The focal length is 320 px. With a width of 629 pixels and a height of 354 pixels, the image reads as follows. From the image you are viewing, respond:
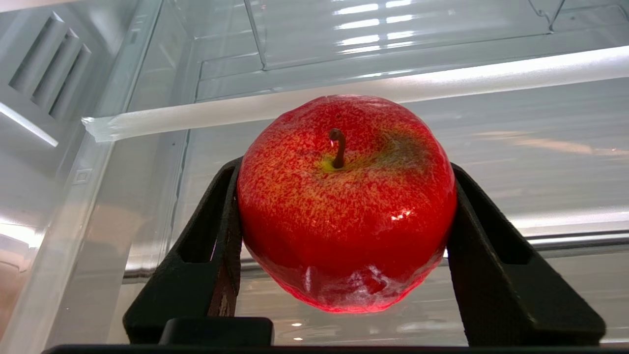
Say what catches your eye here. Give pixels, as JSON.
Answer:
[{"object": "red apple", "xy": [346, 204]}]

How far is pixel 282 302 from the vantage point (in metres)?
0.219

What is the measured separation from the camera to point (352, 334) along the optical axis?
21.0 cm

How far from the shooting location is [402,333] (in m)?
0.204

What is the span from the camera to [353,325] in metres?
0.211
